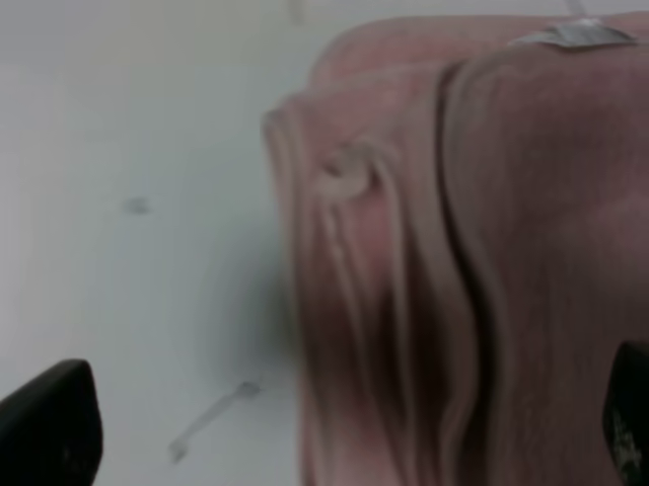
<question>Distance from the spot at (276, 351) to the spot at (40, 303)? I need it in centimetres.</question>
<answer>About 8.3 centimetres.</answer>
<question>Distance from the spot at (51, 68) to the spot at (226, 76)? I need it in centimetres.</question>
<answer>About 5.9 centimetres.</answer>
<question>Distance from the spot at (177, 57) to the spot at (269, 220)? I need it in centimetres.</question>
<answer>About 6.6 centimetres.</answer>
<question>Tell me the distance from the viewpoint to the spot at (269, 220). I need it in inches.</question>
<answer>About 9.0 inches.</answer>
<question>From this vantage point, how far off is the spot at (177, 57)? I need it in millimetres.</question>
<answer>About 220 millimetres.</answer>
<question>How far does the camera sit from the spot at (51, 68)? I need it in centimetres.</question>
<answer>About 21.1 centimetres.</answer>
